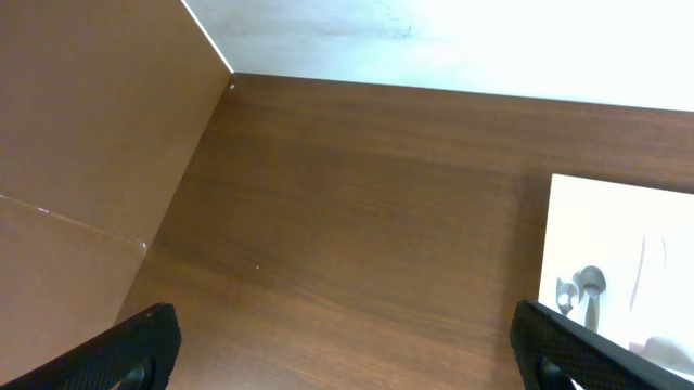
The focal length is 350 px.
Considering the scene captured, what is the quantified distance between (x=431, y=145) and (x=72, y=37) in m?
0.564

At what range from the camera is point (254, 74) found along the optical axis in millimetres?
779

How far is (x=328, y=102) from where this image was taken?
27.52 inches

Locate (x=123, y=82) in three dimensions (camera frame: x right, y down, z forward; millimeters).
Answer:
(-371, -186, 571)

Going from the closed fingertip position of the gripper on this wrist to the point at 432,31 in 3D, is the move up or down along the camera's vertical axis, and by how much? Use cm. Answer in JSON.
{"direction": "up", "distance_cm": 28.7}

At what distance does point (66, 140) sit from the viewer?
51.0cm

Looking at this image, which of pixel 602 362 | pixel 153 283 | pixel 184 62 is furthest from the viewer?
pixel 184 62

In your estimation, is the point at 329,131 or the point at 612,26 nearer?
the point at 612,26

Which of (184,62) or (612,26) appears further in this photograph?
(184,62)

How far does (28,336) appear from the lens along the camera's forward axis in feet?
1.674

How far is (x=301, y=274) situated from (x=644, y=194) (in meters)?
0.496

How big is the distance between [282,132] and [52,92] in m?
0.352

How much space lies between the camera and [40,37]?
0.461 m

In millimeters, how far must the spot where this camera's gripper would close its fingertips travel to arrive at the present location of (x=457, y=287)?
456

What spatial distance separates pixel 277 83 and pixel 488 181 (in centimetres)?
47.4

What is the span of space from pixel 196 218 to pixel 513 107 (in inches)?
23.84

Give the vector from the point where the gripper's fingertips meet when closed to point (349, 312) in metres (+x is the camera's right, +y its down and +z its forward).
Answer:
(0.002, 0.142, 0.437)

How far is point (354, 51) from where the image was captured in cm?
62.9

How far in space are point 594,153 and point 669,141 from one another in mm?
102

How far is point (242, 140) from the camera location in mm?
713

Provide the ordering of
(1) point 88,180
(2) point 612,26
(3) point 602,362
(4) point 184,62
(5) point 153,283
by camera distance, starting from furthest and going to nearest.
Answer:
(4) point 184,62 → (5) point 153,283 → (1) point 88,180 → (2) point 612,26 → (3) point 602,362

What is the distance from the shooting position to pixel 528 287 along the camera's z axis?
1.604 feet

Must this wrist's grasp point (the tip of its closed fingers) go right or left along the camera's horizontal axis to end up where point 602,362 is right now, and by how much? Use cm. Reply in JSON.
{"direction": "right", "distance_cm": 4.7}

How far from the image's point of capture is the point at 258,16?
62.0cm

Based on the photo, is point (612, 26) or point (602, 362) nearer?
point (602, 362)

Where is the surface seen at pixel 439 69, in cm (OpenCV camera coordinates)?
(15.6, -21.9, 60.7)

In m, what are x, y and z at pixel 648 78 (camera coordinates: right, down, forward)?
(0.433, -0.170, 0.503)
